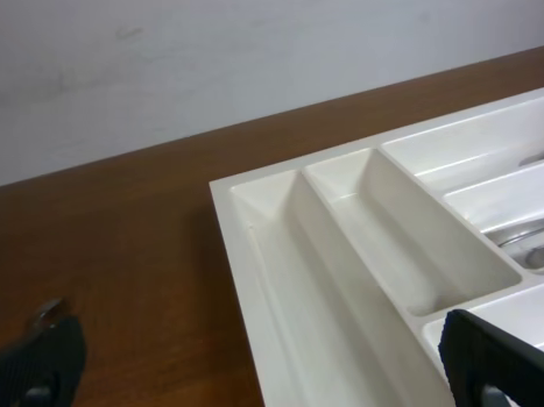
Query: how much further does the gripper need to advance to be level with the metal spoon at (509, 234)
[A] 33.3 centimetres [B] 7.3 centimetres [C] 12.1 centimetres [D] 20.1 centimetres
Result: [D]
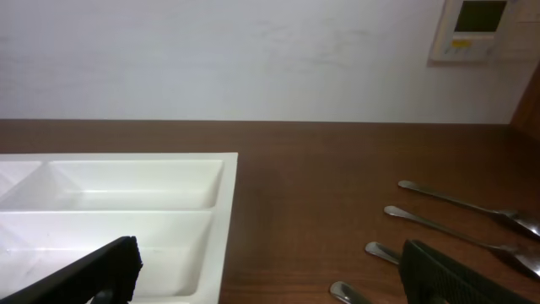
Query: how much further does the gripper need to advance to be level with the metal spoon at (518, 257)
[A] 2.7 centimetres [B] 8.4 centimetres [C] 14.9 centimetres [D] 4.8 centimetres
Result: [C]
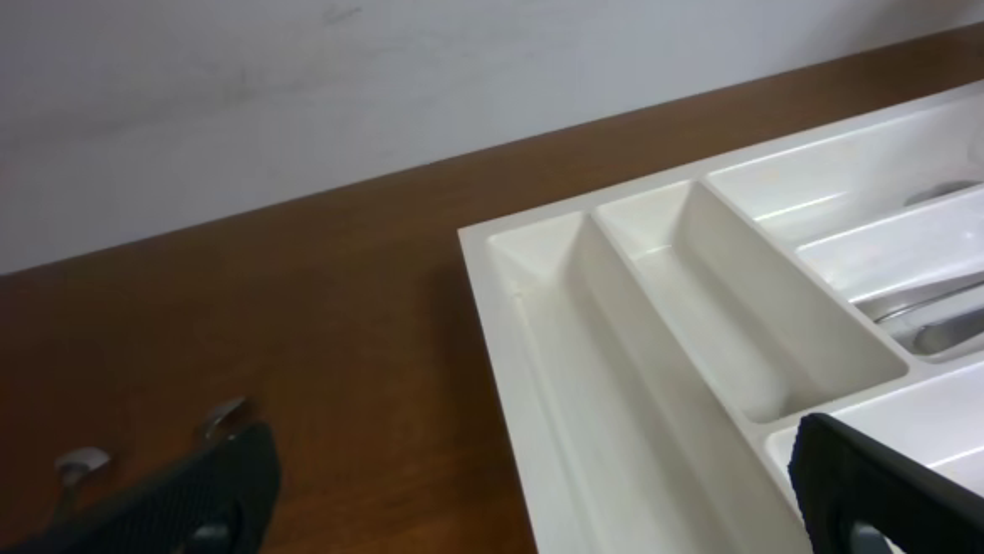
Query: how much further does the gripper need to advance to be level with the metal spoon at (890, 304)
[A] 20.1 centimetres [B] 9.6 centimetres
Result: [A]
